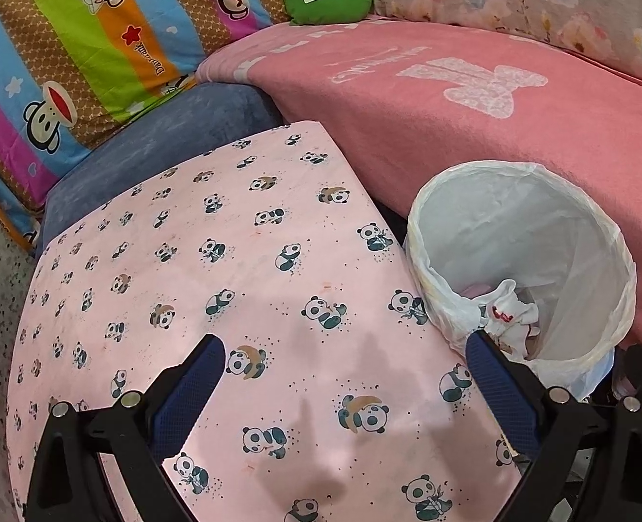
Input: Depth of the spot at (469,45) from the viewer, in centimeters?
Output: 51 centimeters
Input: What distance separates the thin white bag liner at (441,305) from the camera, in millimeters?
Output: 205 millimeters
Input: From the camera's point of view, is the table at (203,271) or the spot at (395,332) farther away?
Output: the table at (203,271)
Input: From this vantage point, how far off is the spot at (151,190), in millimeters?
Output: 431 millimeters
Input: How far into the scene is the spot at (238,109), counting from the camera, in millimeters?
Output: 668 millimeters
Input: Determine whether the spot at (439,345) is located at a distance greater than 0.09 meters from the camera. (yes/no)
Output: yes
